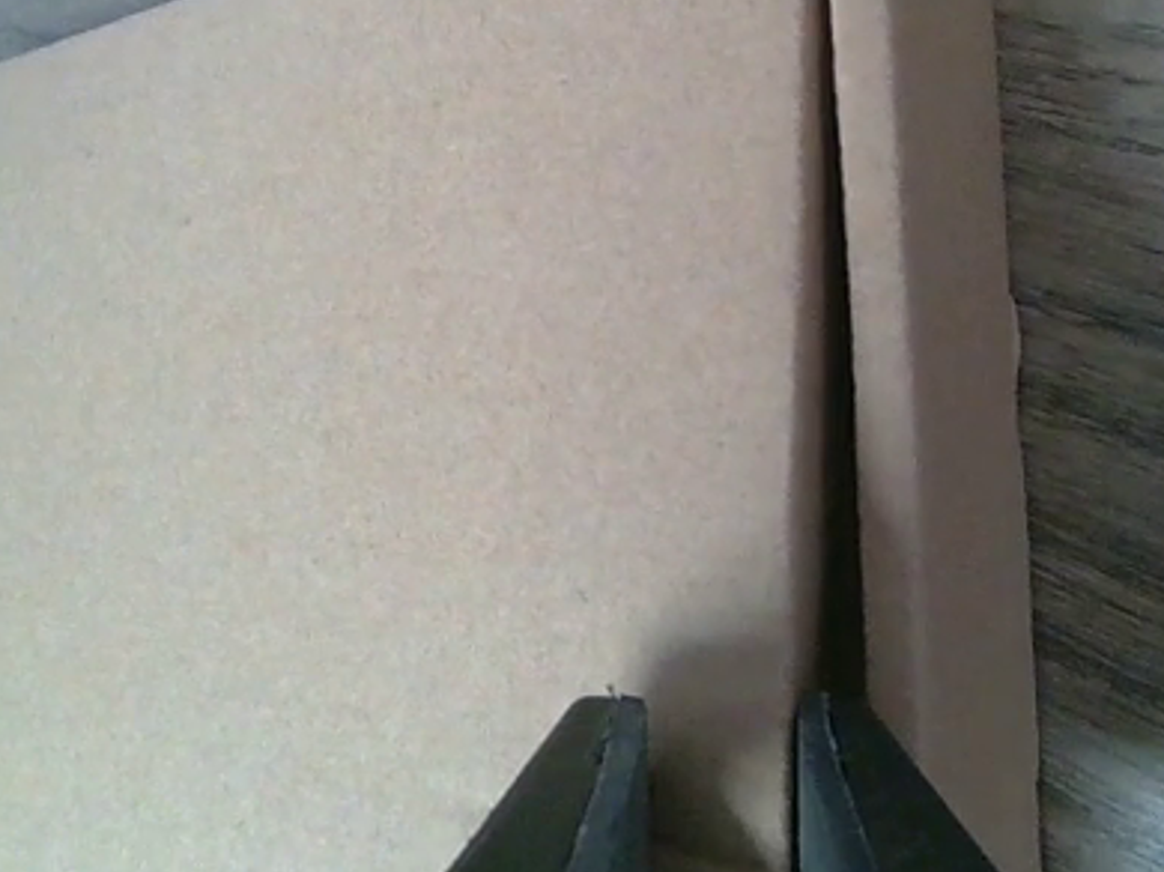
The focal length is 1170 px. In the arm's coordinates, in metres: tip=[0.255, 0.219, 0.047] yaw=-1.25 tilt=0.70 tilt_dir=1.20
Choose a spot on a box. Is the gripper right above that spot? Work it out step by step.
Box: pixel (419, 338)
Going straight down, the gripper lands at: (721, 767)
Error right in the picture ~ -0.035 m
Error up in the picture ~ 0.035 m
Picture right, in the arm's axes = (cos(yaw), sin(yaw)) = (cos(-1.25), sin(-1.25)) = (0.315, -0.949)
Picture up, in the arm's axes = (-sin(yaw), cos(yaw)) = (0.949, 0.315)
Move = error right * picture right + error up * picture up = -0.035 * (0.315, -0.949) + 0.035 * (0.949, 0.315) = (0.022, 0.044) m
Goal = tip + move = (0.255, 0.219) + (0.022, 0.044) = (0.277, 0.263) m
Length of the move = sqrt(0.022**2 + 0.044**2) = 0.049 m
Lined up (within 0.02 m)? 0.049 >= 0.02, so no
